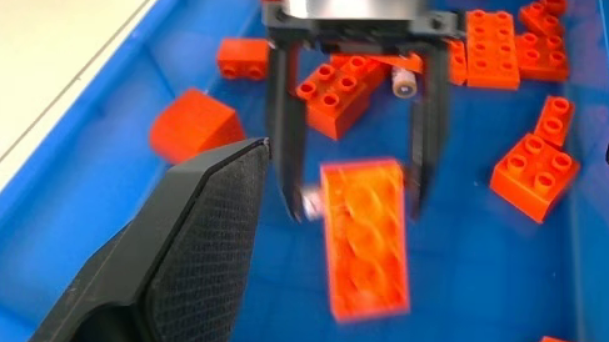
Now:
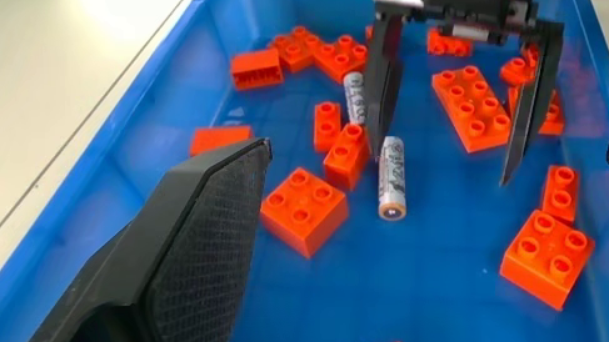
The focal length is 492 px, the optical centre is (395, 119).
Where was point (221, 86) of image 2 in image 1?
[249, 4]
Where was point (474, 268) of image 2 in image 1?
[466, 181]
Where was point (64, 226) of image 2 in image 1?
[105, 101]
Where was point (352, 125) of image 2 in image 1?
hidden
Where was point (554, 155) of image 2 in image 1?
[554, 88]
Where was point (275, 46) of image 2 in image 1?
out of view
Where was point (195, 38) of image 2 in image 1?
out of view
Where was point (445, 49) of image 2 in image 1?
out of view
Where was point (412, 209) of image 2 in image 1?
hidden
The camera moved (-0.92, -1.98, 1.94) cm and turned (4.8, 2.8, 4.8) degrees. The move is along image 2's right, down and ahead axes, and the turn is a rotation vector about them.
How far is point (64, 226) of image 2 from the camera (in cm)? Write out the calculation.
In image 1: (105, 101)
Lens distortion: too large to triangulate
Estimated depth ≈ 17.6 cm
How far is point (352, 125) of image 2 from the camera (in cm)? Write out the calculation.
In image 1: hidden, so can't triangulate
Estimated depth ≈ 25.8 cm
